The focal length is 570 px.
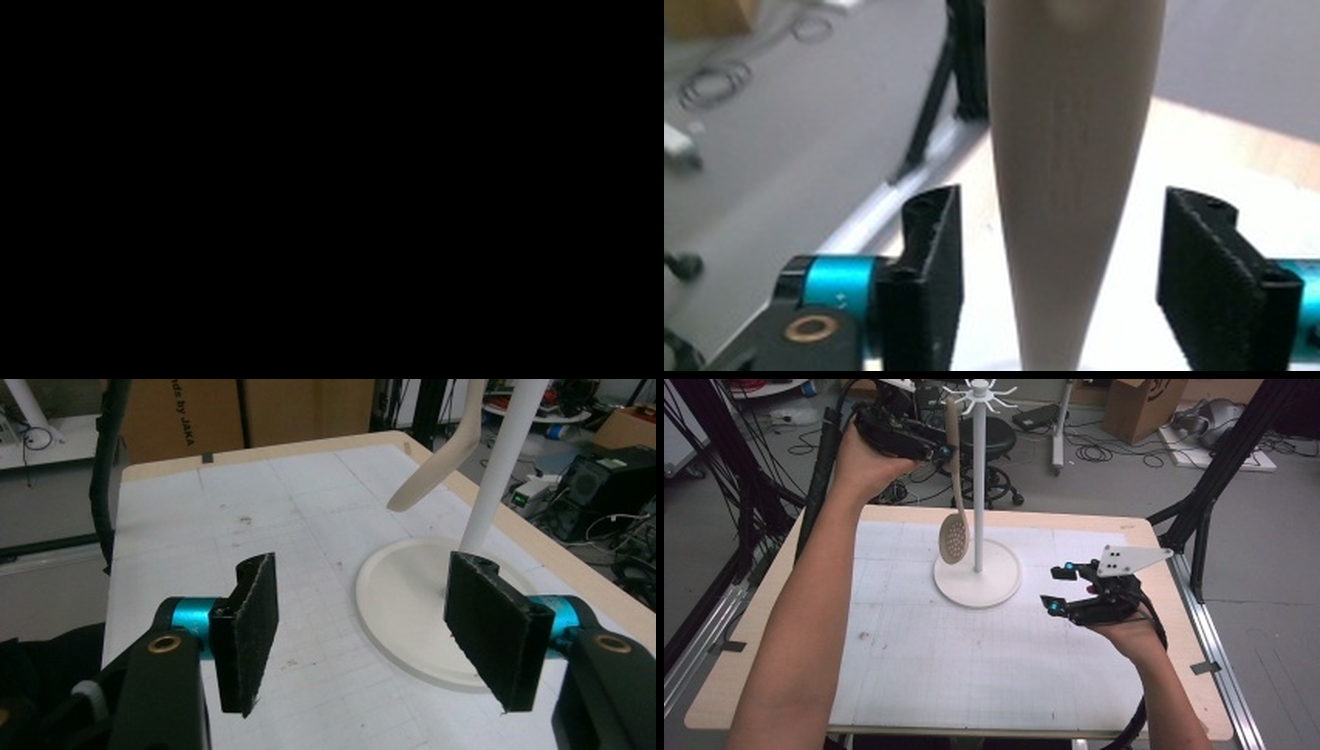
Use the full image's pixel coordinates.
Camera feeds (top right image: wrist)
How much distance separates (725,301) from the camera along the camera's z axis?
4.196 ft

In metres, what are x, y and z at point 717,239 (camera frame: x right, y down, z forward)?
(-0.676, 0.133, 1.413)

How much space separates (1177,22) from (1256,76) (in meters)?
0.385

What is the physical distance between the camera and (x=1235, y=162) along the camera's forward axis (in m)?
0.619

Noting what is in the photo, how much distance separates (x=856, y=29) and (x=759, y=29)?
14.36 inches

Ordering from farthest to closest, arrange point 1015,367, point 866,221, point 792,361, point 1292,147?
point 866,221 > point 1292,147 > point 1015,367 > point 792,361

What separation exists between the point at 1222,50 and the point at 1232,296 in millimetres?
2001

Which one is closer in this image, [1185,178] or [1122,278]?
[1122,278]

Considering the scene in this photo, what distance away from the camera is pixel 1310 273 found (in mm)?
77

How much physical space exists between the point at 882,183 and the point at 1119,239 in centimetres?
106.2

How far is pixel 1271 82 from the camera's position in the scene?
1.745 meters

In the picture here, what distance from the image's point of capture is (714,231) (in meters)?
1.432

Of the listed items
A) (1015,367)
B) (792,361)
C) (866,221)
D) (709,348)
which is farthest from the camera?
(866,221)

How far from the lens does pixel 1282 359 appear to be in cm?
7.4

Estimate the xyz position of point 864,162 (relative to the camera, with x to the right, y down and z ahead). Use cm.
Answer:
(-35.1, -6.0, 158.0)

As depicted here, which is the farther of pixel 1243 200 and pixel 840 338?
pixel 1243 200

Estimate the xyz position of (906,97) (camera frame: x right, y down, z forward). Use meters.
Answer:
(-0.266, -0.270, 1.784)

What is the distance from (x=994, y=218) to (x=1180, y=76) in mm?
1412

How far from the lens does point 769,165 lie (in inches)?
62.73

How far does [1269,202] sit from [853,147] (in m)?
1.265

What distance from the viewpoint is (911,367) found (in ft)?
0.257

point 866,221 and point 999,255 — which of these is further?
point 866,221

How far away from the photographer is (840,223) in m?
1.428
